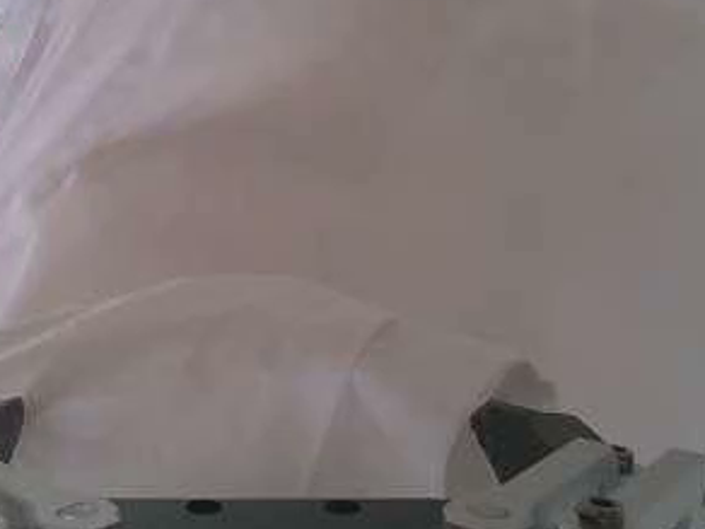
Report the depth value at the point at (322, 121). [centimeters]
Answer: Estimated at 36.8 centimeters.
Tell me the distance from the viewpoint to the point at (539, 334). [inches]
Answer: Approximately 10.3 inches.
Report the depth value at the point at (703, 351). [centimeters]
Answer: I'd say 23.9 centimeters.
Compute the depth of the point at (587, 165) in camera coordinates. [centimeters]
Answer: I'd estimate 28.6 centimeters.
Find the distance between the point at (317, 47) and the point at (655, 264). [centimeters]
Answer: 19.1 centimeters
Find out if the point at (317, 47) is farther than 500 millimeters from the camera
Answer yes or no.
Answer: No.
